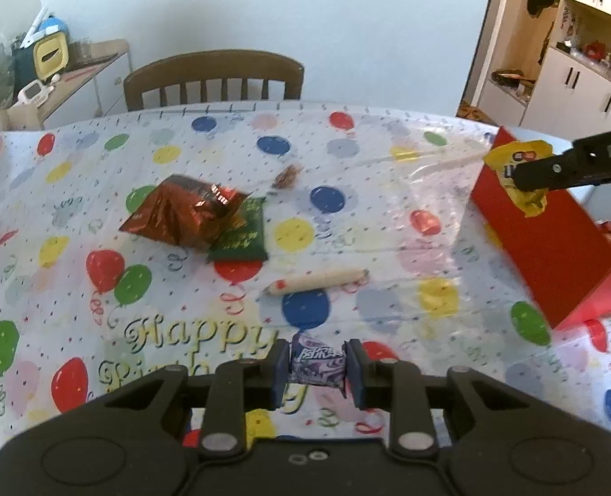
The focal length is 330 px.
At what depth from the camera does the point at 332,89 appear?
1108 millimetres

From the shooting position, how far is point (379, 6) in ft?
2.901

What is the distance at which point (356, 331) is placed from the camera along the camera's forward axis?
0.238 m

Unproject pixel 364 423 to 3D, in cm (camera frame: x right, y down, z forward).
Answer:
(3.7, 11.2, 19.0)

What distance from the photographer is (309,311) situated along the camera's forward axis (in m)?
0.247

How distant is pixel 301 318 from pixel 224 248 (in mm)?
88

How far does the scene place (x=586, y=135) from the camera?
1.444 meters

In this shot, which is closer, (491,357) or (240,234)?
(491,357)

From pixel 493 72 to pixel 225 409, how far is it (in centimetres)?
316.4

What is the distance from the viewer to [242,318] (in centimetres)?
23.9

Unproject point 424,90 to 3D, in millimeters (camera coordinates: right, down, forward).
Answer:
(453, -619, 1138)

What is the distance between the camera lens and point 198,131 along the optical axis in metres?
0.435

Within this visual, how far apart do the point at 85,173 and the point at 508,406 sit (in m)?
0.474

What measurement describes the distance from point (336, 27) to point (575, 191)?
90.5cm

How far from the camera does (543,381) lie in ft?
0.680

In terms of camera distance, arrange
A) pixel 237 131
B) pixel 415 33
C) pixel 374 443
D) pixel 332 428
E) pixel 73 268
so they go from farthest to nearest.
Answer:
pixel 415 33 > pixel 237 131 > pixel 73 268 > pixel 332 428 > pixel 374 443

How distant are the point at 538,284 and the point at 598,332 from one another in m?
0.099

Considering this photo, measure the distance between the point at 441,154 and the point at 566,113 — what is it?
205.1 centimetres

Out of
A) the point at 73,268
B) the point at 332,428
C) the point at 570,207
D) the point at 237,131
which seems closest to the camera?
the point at 332,428

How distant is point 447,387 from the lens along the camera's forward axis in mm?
84

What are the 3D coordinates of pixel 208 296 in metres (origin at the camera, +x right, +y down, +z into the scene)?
(-0.076, 0.037, 0.249)

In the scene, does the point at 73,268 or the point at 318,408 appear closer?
the point at 318,408

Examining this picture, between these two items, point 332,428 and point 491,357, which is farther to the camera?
point 491,357
